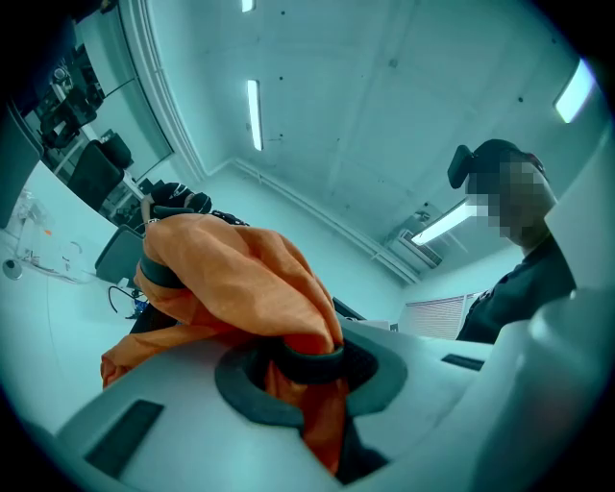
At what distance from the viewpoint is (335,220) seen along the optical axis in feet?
8.088

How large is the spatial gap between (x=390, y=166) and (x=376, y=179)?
30.1 cm

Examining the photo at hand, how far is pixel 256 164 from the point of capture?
10.108ft

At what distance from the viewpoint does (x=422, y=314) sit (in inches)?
64.87

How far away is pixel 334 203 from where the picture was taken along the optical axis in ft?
9.252

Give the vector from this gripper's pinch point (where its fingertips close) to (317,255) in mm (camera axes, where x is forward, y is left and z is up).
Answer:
(2377, -189, -94)

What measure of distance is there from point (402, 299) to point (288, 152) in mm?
3510

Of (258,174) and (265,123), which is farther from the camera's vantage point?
(258,174)

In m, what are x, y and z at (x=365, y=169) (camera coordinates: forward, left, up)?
(1.992, -0.913, 1.185)

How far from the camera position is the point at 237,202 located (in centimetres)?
266.8

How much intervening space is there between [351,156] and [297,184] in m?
1.393

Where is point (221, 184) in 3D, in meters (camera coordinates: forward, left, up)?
(2.791, 1.856, 1.378)

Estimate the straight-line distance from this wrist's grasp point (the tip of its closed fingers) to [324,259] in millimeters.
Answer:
2386

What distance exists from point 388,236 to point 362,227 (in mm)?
552

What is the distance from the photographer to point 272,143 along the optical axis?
252.4 cm

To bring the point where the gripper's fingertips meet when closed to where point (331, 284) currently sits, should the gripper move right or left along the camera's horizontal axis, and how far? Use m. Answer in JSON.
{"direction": "right", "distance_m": 0.400}

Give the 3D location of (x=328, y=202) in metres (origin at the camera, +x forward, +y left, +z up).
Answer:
(2.893, -0.451, 0.912)

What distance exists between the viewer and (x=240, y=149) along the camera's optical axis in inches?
114.77

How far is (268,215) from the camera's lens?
2.646 meters

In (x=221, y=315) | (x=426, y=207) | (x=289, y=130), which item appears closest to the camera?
(x=221, y=315)

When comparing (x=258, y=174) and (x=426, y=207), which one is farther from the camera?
(x=258, y=174)

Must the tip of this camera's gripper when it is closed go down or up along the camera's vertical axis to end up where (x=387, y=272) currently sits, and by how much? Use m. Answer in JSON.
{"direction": "down", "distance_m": 0.438}

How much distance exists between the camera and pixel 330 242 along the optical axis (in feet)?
8.569

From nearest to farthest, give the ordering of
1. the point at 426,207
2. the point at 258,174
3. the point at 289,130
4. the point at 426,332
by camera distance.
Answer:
the point at 426,332, the point at 426,207, the point at 289,130, the point at 258,174

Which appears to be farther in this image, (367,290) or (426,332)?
(367,290)

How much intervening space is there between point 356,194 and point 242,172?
2567mm

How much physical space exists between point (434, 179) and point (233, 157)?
4.061m
